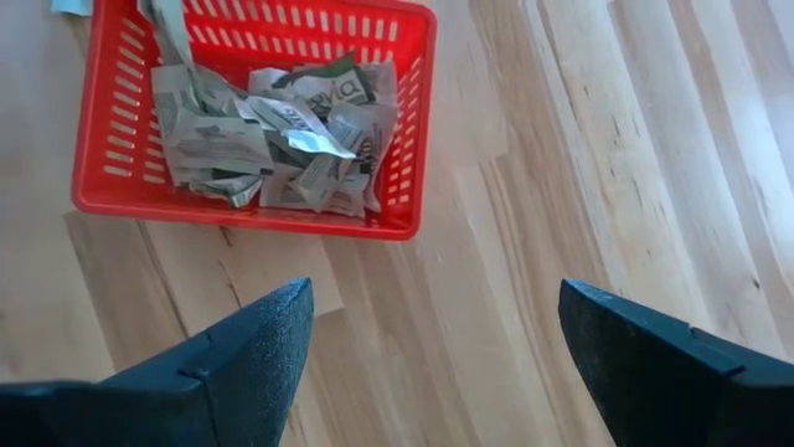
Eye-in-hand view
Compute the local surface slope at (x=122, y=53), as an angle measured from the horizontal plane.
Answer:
roughly 86 deg
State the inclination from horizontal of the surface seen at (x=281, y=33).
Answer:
roughly 74 deg
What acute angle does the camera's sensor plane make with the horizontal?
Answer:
roughly 5 deg
